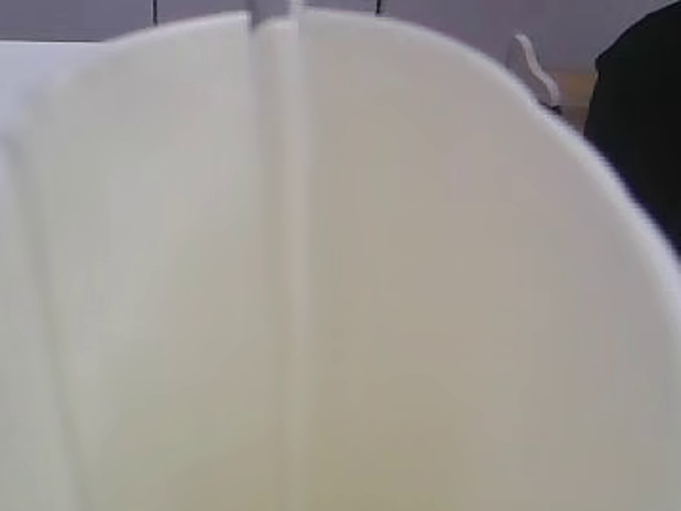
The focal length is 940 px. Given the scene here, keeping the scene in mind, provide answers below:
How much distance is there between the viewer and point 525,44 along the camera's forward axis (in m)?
1.950

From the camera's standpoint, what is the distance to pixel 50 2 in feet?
4.785

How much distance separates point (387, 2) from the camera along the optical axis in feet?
5.853

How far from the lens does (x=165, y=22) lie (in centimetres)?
153.9

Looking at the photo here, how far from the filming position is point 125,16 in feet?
4.962

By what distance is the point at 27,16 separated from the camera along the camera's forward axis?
1461 mm

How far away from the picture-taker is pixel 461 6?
185.6 cm

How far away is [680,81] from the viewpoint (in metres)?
0.893
